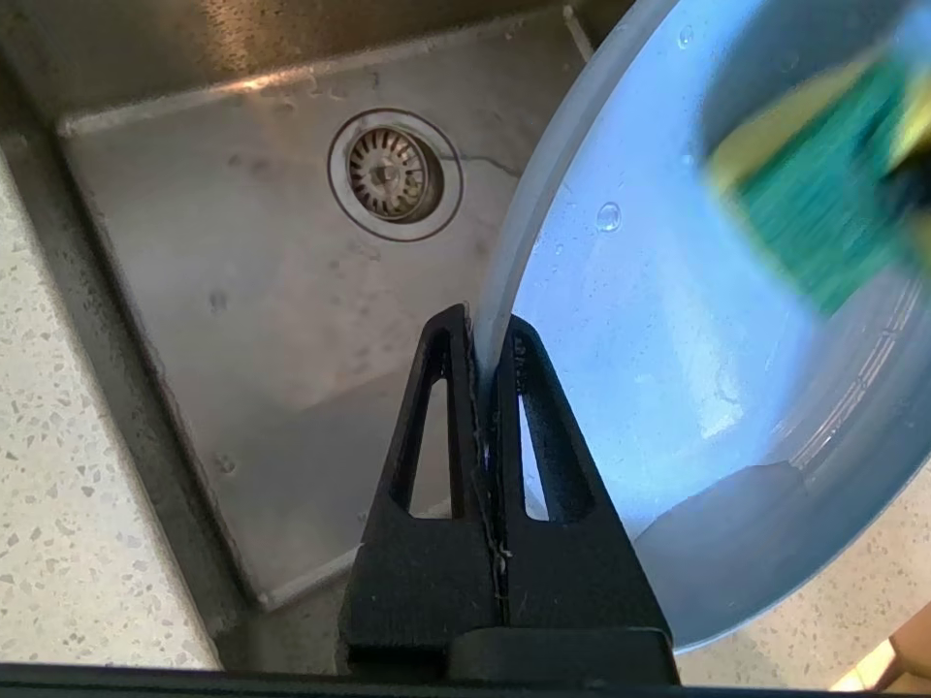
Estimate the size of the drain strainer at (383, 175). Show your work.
Physical size ≈ 11.7 cm
Edge pixels: (329, 175), (460, 175)
Apparent size = 460 - 329 = 131 px
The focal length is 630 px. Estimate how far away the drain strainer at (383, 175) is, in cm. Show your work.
Depth = focal length * physical size / apparent size = 630 * 11.7 / 131 = 56.3 cm
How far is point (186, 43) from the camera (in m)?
0.44
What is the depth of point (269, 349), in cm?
48.0
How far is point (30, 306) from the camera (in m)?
0.23
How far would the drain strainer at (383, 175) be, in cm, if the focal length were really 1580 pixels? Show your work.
Depth = focal length * physical size / apparent size = 1580 * 11.7 / 131 = 141.1 cm
